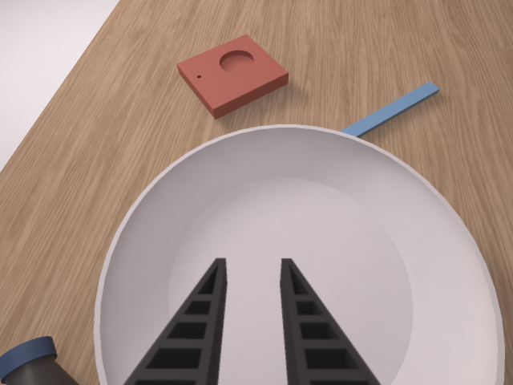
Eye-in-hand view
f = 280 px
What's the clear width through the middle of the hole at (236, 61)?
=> Roughly 0.043 m
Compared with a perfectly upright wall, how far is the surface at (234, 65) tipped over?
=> Roughly 90 deg
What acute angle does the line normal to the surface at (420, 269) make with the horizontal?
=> Roughly 65 deg
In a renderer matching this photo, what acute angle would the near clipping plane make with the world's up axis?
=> Roughly 61 deg
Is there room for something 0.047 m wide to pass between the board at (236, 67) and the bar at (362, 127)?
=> Yep
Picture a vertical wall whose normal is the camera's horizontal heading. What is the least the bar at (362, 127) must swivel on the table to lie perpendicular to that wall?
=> Roughly 62 deg
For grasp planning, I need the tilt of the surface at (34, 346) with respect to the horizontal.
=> Roughly 51 deg
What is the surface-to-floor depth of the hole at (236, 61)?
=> Roughly 0.007 m
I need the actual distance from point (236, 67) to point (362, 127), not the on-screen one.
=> Roughly 0.172 m
